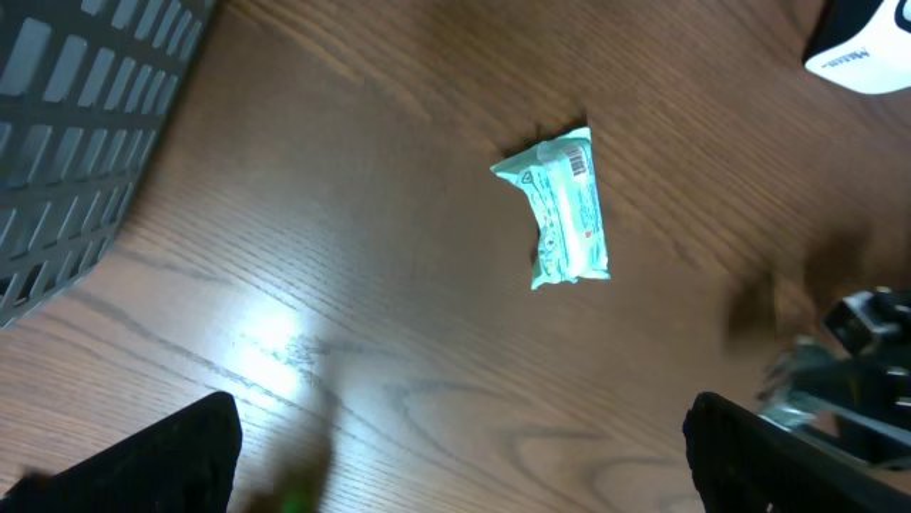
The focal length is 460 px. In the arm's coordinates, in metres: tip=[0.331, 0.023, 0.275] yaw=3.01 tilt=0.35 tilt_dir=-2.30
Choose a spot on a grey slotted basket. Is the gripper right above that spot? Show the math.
Grey slotted basket: at (96, 54)
Going straight down, the gripper lands at: (387, 239)
Error right in the image ≈ -0.126 m
Error up in the image ≈ 0.099 m
Image right, in the arm's axes = (cos(yaw), sin(yaw)) = (cos(3.01), sin(3.01)) = (-0.991, 0.131)
Image up, in the arm's axes = (-sin(yaw), cos(yaw)) = (-0.131, -0.991)
Move = error right × image right + error up × image up = -0.126 × (-0.991, 0.131) + 0.099 × (-0.131, -0.991) = (0.112, -0.115) m
New position = tip + move = (0.331, 0.023) + (0.112, -0.115) = (0.443, -0.092) m
Distance to move = √(0.112² + (-0.115)²) = 0.161 m
Lined up (within 0.02 m)? 0.161 ≥ 0.02, so no
